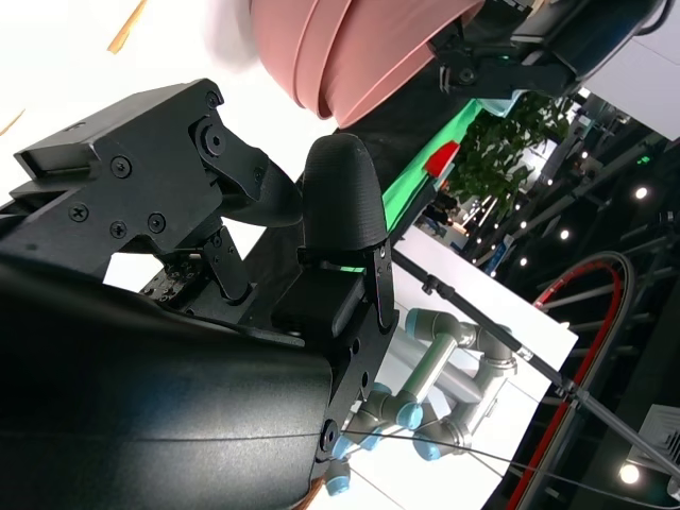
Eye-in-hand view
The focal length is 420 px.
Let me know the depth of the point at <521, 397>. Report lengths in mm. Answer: 1736 millimeters
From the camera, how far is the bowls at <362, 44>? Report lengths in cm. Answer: 26.3 centimeters
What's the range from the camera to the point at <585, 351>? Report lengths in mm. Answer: 3473 millimeters
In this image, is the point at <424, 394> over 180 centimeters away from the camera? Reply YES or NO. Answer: NO
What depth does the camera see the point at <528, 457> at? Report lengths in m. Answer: 3.167 meters
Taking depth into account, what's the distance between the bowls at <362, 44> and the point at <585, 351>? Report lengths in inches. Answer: 153.5 inches
